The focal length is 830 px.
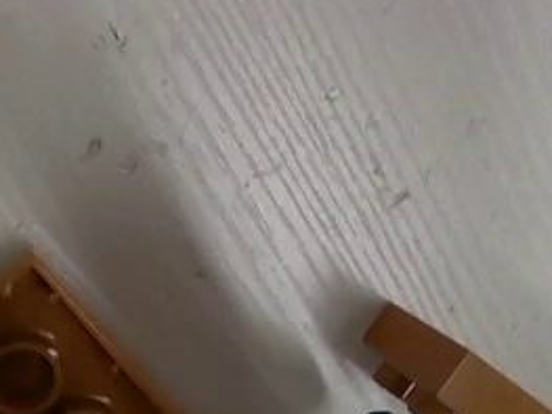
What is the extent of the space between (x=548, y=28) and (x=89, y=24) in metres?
0.083

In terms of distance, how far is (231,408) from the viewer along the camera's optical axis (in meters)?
0.156

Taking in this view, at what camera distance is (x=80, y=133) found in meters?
0.141

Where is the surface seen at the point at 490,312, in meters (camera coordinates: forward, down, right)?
(0.168, 0.021, 0.042)

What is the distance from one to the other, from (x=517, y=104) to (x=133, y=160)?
2.84 inches

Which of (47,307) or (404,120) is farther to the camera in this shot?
(404,120)

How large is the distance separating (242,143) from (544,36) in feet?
0.194

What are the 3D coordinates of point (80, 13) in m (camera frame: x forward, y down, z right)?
(0.139, -0.031, -0.032)

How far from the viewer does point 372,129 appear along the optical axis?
0.510 ft

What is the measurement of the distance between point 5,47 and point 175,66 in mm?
28

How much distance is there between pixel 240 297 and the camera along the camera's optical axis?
0.153 meters

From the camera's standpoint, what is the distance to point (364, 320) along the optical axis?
0.527 feet

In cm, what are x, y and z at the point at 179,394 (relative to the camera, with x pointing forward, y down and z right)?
(15.2, 3.5, -1.8)

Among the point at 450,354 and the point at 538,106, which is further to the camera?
the point at 538,106

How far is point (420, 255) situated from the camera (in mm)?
162

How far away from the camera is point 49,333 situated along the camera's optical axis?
0.441 ft

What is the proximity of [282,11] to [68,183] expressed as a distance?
47mm

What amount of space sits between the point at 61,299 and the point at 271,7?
0.061 meters

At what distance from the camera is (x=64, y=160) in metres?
0.141

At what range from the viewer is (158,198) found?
14.6 centimetres

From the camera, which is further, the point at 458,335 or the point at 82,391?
the point at 458,335
